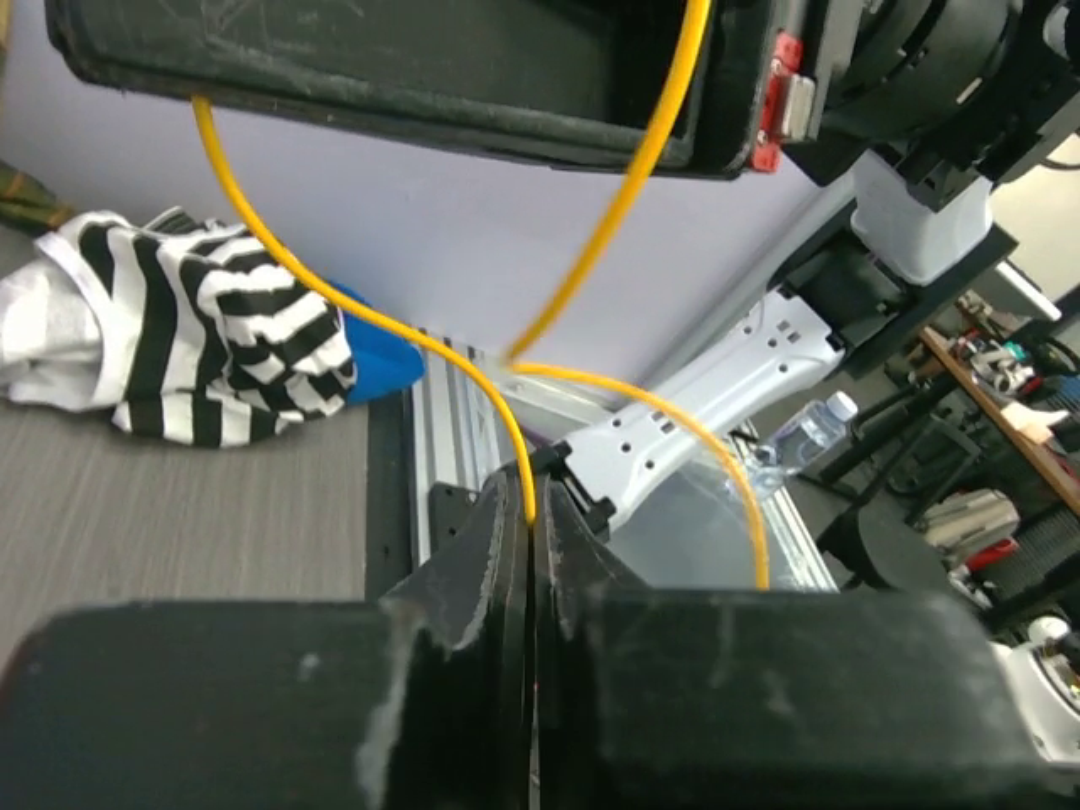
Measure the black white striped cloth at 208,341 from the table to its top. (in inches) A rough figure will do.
5 inches.
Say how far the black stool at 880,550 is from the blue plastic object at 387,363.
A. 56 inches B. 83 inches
A.
